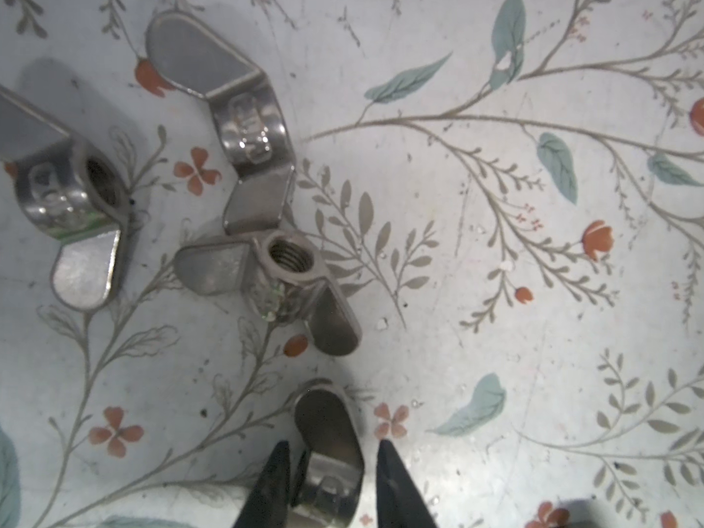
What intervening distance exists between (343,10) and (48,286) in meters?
0.112

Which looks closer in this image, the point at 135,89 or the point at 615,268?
the point at 135,89

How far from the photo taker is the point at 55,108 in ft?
0.284

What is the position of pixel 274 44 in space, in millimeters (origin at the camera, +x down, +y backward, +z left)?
(-59, -95, 23)

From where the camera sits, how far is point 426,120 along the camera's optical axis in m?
0.104

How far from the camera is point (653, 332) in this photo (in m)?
0.121

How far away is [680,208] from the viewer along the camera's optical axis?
0.120 meters

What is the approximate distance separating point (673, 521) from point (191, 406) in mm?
175

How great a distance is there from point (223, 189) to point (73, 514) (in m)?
0.101

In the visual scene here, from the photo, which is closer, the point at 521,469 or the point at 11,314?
the point at 11,314

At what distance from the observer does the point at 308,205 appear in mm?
99

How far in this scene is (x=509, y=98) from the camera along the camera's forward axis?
108 millimetres

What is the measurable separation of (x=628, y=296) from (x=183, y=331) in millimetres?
146

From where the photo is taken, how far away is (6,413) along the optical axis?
0.288 ft

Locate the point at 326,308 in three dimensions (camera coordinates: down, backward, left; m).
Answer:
(0.011, -0.089, 0.007)

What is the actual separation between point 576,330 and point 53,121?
6.32 inches

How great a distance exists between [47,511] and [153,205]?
0.296 ft

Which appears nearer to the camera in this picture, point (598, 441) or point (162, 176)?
point (162, 176)

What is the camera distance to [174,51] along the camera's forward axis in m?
0.077

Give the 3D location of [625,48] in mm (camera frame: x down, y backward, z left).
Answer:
(-65, -113, -87)

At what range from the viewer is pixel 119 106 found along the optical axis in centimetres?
8.9
